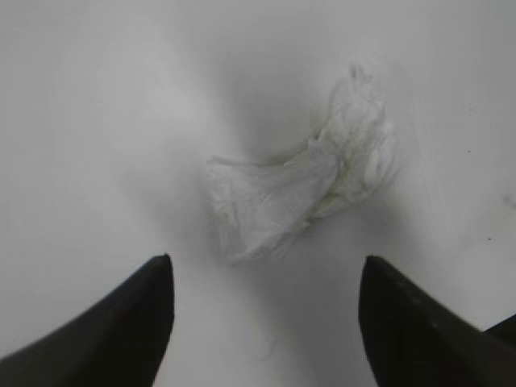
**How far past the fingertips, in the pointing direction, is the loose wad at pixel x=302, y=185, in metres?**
0.088 m

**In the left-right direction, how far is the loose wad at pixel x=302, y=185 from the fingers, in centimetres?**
Right 1.9 cm

